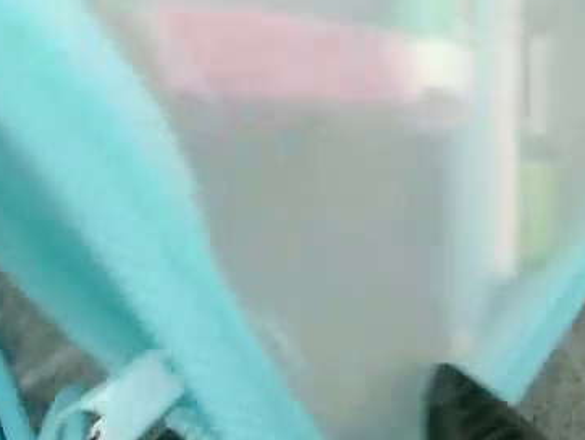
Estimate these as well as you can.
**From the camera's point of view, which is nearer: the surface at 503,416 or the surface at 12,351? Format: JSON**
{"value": "surface at 503,416"}

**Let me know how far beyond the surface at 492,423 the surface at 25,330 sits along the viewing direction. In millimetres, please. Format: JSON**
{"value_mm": 79}

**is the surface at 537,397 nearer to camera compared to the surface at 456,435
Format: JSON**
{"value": false}

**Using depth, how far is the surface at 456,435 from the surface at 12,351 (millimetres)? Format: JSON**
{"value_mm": 124}

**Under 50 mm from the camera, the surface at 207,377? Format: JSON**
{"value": false}

